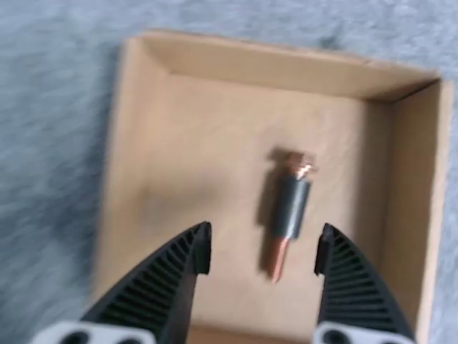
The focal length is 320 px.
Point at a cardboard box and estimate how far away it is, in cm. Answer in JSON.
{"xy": [286, 60], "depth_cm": 16.0}
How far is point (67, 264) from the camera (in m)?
0.189
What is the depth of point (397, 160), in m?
0.180
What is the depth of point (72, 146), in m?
0.195
